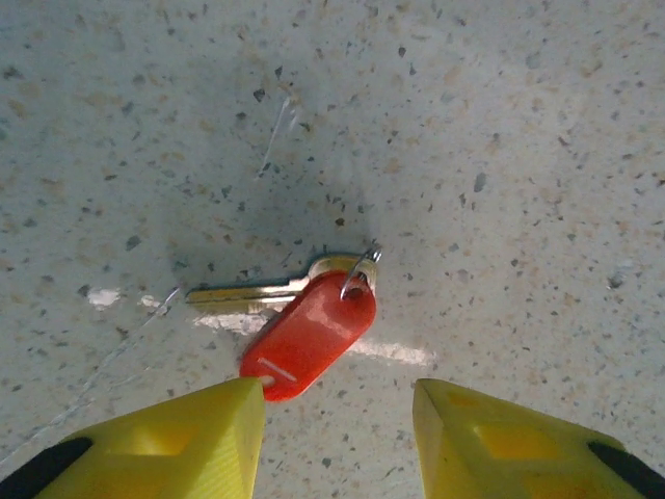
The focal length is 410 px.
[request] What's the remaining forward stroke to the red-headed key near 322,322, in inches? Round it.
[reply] 1
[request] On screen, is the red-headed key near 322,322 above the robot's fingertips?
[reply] yes
